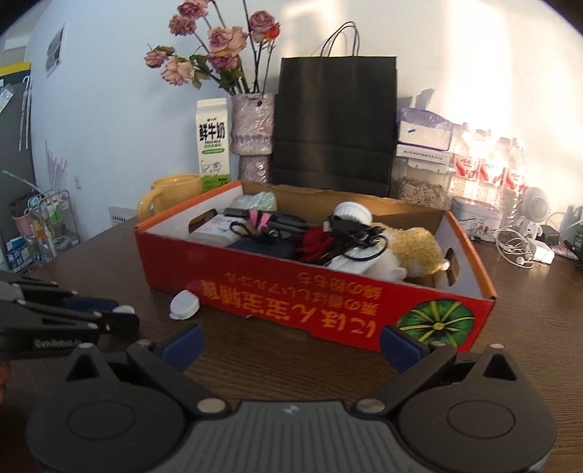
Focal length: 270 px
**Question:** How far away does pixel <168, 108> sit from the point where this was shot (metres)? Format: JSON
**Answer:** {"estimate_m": 0.736}

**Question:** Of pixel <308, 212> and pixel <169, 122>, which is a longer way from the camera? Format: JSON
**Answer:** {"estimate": "pixel <169, 122>"}

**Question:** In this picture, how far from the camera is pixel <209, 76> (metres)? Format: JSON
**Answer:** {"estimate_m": 0.497}

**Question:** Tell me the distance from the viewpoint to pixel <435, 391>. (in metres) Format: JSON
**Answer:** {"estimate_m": 0.056}

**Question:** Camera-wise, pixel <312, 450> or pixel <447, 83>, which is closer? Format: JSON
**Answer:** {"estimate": "pixel <312, 450>"}

